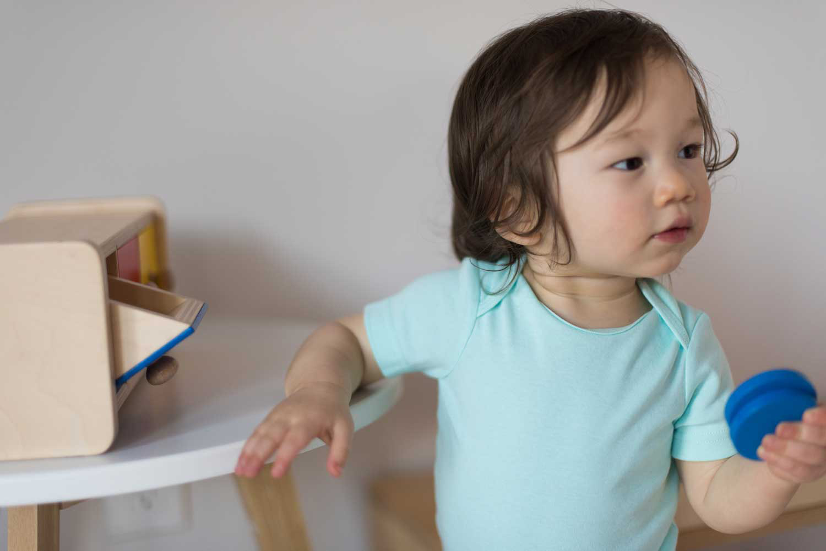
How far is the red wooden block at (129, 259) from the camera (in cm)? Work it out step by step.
Endpoints: (133, 237), (138, 282)
Actual span ≈ 4.2 cm
Apparent span = √((138 − 133)² + (282 − 237)²) = 45 px
Focal length ≈ 780 px
Depth = focal length × actual span / apparent span = 780 × 4.2 / 45 = 72.8 cm
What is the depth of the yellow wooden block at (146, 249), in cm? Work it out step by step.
Endpoints: (150, 223), (153, 285)
Actual span ≈ 6.6 cm
Apparent span = √((153 − 150)² + (285 − 223)²) = 62 px
Depth = focal length × actual span / apparent span = 780 × 6.6 / 62 = 83.0 cm
